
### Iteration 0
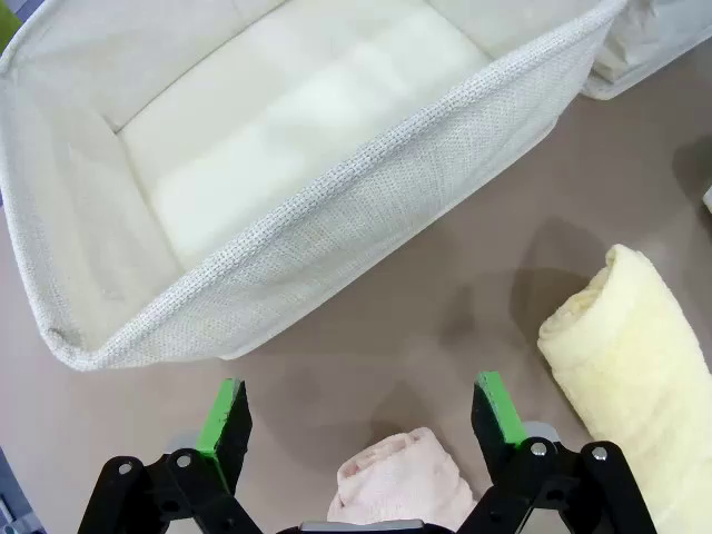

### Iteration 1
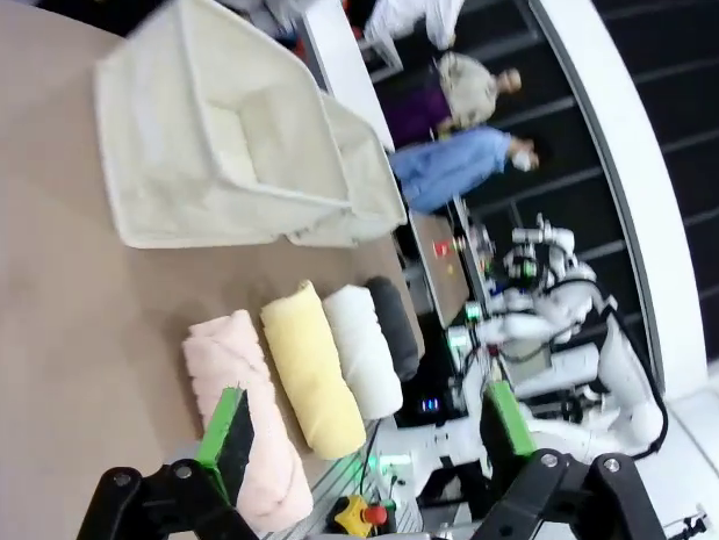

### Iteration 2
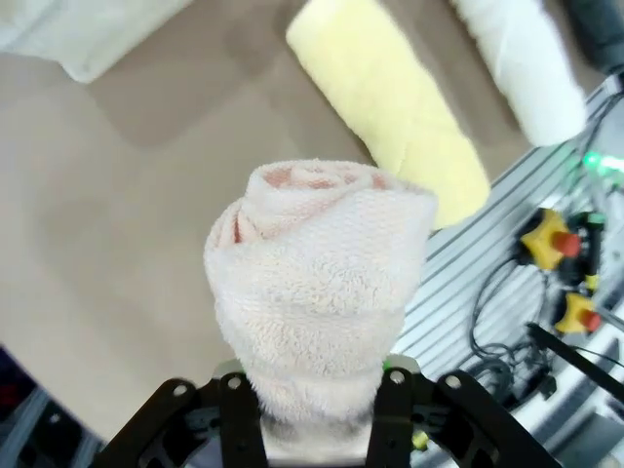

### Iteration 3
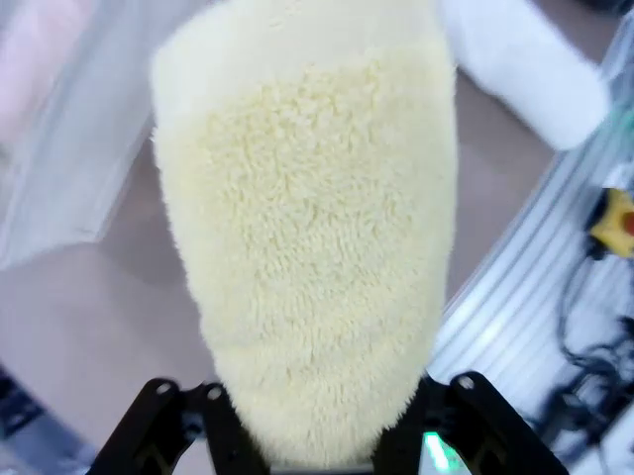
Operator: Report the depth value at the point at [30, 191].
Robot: approx. 18.2cm
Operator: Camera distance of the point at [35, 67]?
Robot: approx. 22.5cm
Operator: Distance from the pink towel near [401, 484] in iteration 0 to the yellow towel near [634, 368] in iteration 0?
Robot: approx. 12.3cm
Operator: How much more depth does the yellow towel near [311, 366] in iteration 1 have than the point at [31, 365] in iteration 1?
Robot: approx. 25.4cm
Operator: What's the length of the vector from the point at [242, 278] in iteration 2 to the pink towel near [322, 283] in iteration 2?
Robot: approx. 2.0cm
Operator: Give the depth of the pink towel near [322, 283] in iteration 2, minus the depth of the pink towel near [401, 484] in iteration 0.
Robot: -8.3cm
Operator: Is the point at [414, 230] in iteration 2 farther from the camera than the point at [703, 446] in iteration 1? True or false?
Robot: false
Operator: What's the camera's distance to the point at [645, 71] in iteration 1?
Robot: approx. 355.4cm
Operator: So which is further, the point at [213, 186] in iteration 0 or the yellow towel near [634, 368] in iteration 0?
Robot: the point at [213, 186] in iteration 0
